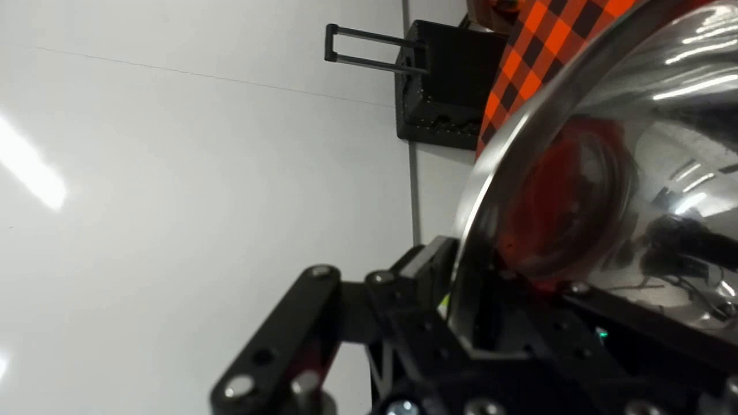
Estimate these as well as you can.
What depth would a depth sensor at the camera report for the surface at 40,285? In m, please. Leave out the unit.
1.26
Let me know the depth of the surface at 258,116. In m, please. Leave out the unit.
1.71
What depth does the camera see the surface at 335,87 at? In m, please. Leave out the unit.
1.89
Judging by depth only, is the surface at 466,77 nearer to the viewer than the surface at 28,230? True or false?
false
What's the depth of the surface at 223,82 in this frame? In m, please. Leave out the unit.
1.70
What is the distance between the camera and the surface at 642,329? In m, please. Leave out the unit.
0.10
